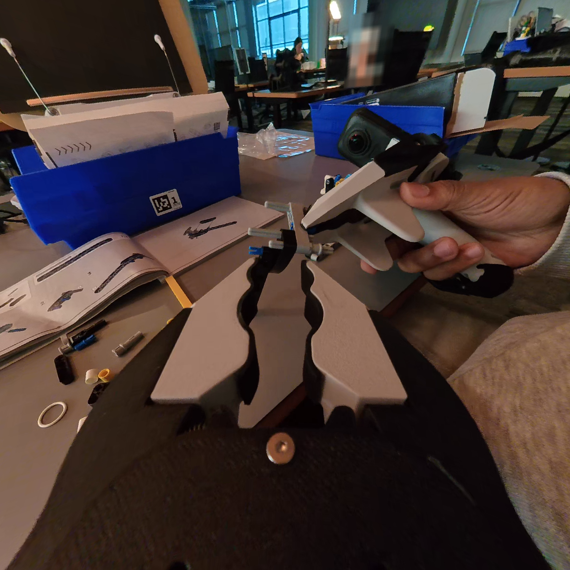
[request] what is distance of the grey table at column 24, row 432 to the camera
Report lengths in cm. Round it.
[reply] About 16 centimeters
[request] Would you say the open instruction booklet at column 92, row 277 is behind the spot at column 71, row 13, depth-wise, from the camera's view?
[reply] Nope
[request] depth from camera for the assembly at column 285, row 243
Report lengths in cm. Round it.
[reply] About 13 centimeters
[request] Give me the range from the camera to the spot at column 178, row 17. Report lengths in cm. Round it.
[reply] About 43 centimeters
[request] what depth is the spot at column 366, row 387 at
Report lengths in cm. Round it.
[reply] About 7 centimeters
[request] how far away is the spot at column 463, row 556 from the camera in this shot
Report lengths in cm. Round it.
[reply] About 4 centimeters
